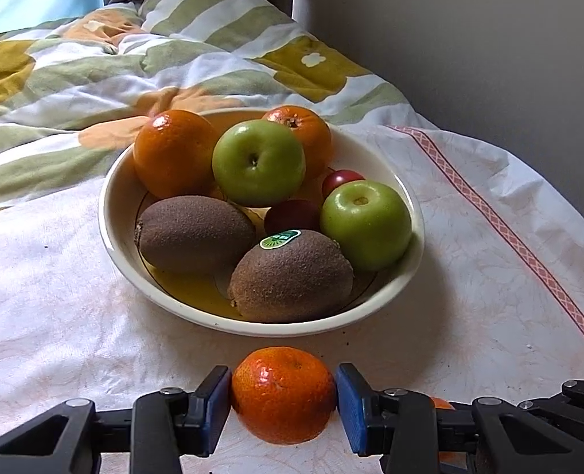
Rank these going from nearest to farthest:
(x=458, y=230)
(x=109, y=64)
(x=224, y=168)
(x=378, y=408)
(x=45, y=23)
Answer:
1. (x=378, y=408)
2. (x=224, y=168)
3. (x=458, y=230)
4. (x=109, y=64)
5. (x=45, y=23)

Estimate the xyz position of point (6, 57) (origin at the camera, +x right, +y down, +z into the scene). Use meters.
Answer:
(-0.575, -0.384, 0.675)

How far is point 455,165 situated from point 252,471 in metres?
0.318

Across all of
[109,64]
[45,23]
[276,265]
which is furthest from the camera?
[45,23]

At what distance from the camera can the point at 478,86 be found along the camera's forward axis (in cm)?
85.8

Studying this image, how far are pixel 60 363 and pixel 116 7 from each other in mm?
1143

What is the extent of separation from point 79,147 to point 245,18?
22.55 inches

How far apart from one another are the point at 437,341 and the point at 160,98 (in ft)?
2.096

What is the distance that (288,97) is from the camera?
29.68 inches

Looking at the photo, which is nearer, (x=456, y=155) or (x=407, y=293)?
(x=407, y=293)

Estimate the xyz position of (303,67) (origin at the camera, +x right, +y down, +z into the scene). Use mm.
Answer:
(24, -355, 845)

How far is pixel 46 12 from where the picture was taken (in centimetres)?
108.1

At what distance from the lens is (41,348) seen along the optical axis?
0.658 ft

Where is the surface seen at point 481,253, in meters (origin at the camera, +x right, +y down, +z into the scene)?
(0.145, 0.010, 0.307)

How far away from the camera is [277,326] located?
0.641 ft

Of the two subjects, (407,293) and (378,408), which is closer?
(378,408)

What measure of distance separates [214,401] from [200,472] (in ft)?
0.296

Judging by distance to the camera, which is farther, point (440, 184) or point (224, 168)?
point (440, 184)

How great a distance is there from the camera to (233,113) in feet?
1.054

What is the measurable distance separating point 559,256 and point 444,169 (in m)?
0.129

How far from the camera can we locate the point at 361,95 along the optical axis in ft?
2.451

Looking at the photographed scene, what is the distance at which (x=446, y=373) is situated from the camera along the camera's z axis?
23.1cm

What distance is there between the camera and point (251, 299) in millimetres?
208
